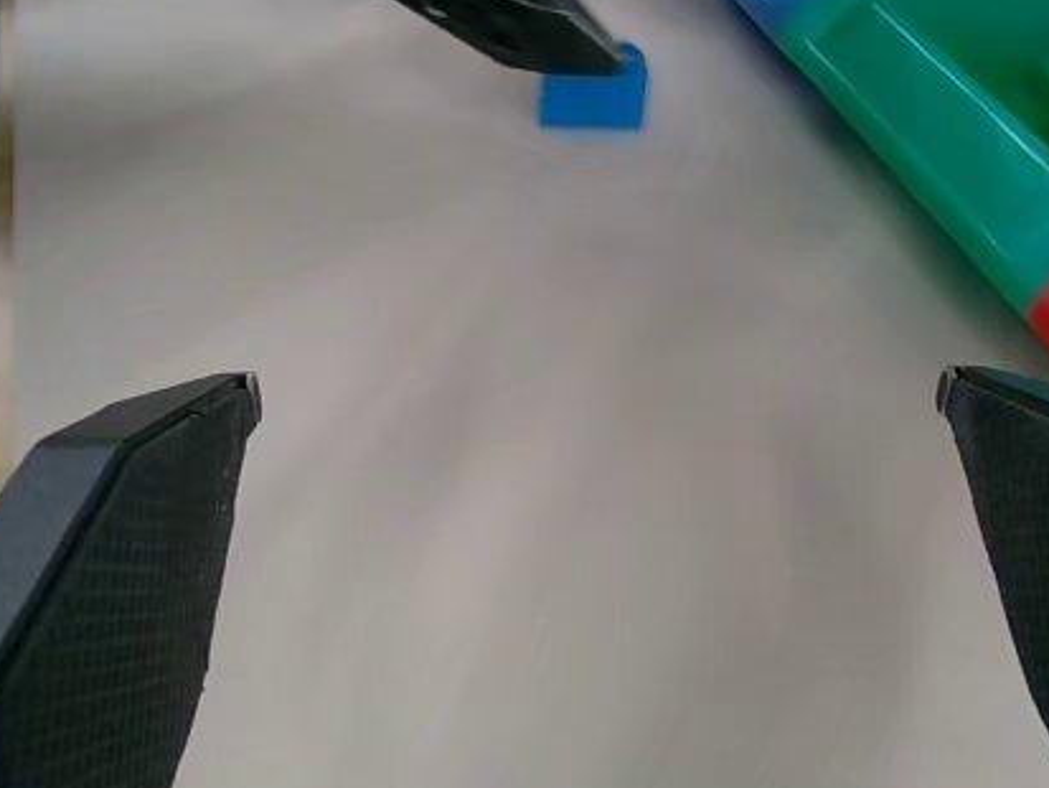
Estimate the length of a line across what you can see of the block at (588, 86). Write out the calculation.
Real span ~ 3.2 cm
Edges: (539, 86), (651, 86)
Span in the image = 651 - 539 = 112 px
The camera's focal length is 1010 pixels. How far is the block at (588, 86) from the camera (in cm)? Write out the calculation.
Depth = focal length * real span / span in the image = 1010 * 3.2 / 112 = 28.9 cm
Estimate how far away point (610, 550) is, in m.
0.19
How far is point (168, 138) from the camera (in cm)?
27.5
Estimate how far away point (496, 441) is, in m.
0.21
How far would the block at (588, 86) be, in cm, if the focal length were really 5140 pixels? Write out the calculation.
Depth = focal length * real span / span in the image = 5140 * 3.2 / 112 = 146.9 cm
